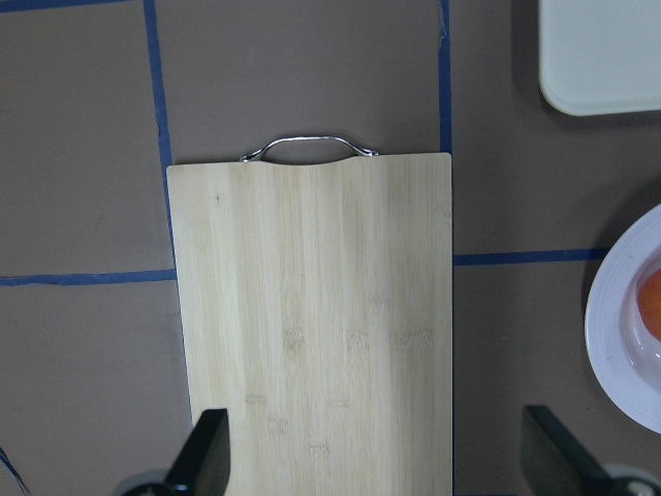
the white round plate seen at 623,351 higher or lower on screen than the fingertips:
higher
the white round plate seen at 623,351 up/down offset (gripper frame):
down by 56 mm
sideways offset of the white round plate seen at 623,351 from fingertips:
right by 236 mm
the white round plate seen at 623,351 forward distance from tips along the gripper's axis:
243 mm
